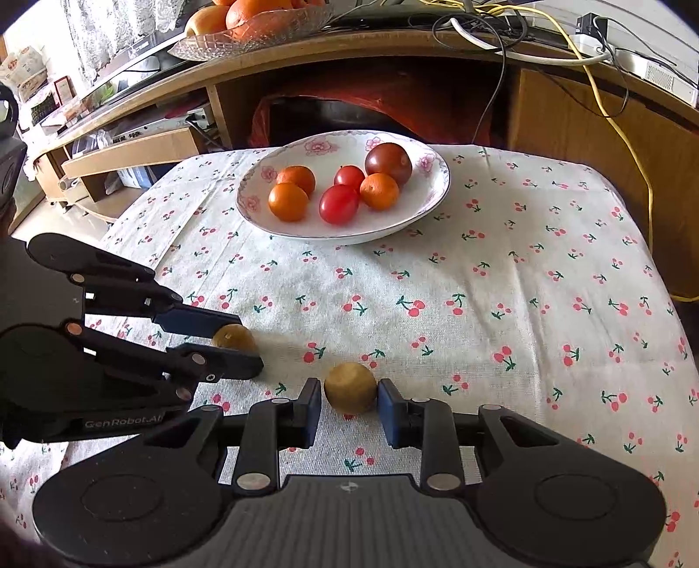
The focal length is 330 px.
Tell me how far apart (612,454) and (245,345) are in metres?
0.221

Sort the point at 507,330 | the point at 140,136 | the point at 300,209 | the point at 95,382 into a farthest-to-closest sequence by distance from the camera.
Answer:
the point at 140,136
the point at 300,209
the point at 507,330
the point at 95,382

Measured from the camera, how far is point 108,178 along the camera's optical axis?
72.9 cm

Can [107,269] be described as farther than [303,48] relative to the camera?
No

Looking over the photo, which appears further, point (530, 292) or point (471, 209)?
point (471, 209)

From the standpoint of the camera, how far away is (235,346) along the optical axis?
0.179 metres

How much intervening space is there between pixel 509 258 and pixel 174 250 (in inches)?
11.26

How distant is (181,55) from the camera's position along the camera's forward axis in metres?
0.282

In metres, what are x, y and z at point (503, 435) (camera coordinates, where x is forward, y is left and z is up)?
(0.071, -0.038, -0.032)

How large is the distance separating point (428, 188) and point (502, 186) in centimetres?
8.4

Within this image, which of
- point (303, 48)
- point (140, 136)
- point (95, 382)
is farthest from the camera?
point (140, 136)

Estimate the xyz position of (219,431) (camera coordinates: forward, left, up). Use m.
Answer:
(0.080, 0.037, -0.034)

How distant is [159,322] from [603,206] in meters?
0.379

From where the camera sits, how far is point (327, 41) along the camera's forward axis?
264 millimetres

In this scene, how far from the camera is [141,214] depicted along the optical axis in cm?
31.8

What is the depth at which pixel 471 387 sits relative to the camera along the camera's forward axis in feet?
0.536

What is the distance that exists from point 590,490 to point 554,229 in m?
0.246

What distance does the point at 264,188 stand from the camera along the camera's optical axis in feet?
0.918

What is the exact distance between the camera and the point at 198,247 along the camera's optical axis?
0.265 m

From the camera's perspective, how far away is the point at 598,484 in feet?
0.145

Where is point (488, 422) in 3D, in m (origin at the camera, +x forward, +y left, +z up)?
(0.079, -0.037, -0.031)

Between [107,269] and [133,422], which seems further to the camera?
[107,269]

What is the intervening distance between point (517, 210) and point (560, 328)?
0.408ft
